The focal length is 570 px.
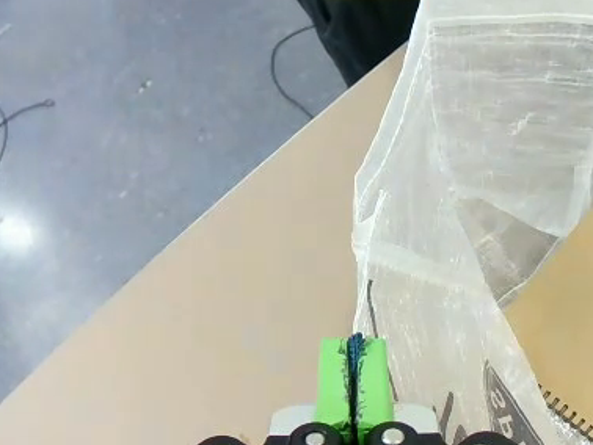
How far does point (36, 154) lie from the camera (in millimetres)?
1739

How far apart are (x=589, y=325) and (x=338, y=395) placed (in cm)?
25.8

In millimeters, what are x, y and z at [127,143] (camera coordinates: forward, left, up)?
(1645, 508, 233)

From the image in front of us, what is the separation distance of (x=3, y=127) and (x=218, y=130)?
2.845 feet

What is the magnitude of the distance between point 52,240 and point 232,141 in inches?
24.72

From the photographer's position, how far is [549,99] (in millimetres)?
237

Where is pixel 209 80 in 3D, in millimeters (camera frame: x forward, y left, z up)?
(1642, 263, 418)

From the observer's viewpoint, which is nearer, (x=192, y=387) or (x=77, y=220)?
(x=192, y=387)

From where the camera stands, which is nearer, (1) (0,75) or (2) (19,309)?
(2) (19,309)

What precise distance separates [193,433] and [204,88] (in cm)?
134.9

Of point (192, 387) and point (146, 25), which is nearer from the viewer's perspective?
point (192, 387)

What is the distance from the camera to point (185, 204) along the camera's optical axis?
1.525 metres

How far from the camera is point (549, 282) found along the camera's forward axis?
32.8 centimetres

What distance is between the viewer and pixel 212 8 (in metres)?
1.739

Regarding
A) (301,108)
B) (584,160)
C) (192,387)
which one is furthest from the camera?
(301,108)

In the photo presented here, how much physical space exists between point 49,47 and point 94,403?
5.920ft

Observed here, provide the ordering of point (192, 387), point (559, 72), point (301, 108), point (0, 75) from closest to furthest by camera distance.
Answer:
point (559, 72) < point (192, 387) < point (301, 108) < point (0, 75)

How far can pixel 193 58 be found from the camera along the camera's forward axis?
1687 mm

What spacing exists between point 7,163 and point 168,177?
66.6cm

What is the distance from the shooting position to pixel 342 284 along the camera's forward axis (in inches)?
16.92

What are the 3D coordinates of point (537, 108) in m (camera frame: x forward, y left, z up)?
(0.243, -0.111, 0.053)

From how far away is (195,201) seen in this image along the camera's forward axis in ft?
4.992

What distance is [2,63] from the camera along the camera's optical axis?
1.951m
